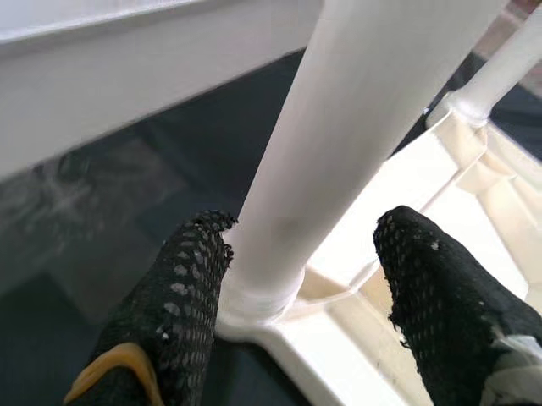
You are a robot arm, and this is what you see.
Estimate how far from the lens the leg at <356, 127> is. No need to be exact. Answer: 9 cm
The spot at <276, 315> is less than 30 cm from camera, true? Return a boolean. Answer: true
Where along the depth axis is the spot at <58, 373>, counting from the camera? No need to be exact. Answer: 16 cm
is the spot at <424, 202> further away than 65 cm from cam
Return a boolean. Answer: false
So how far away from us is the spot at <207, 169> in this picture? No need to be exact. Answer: 25 cm
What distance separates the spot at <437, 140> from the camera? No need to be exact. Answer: 36 cm
